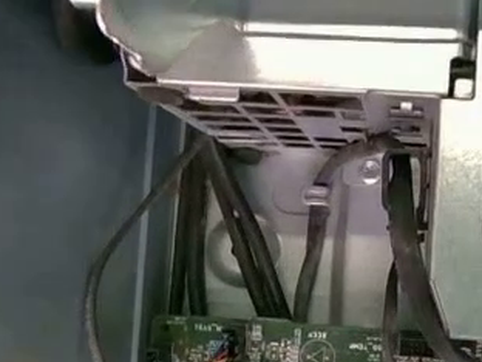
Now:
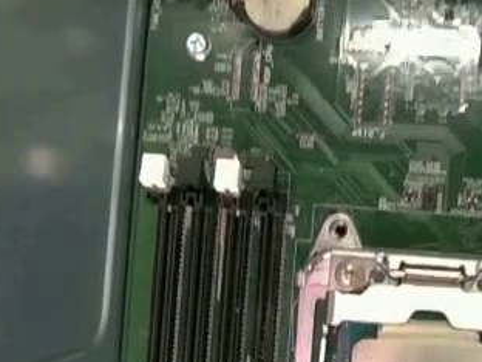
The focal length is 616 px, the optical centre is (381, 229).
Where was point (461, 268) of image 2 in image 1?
out of view
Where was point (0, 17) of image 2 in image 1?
out of view
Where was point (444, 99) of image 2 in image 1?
out of view
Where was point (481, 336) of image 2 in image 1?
out of view
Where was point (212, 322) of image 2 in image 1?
out of view
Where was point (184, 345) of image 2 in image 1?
out of view
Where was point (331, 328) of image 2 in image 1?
out of view
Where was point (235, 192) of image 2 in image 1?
out of view
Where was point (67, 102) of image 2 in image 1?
out of view
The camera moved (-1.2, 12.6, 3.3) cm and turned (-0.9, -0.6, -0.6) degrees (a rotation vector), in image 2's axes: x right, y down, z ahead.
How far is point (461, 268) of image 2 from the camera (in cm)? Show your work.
In image 1: out of view, so can't triangulate
Depth ≈ 17.4 cm
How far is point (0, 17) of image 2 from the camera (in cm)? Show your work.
In image 1: out of view, so can't triangulate
Depth ≈ 12.3 cm
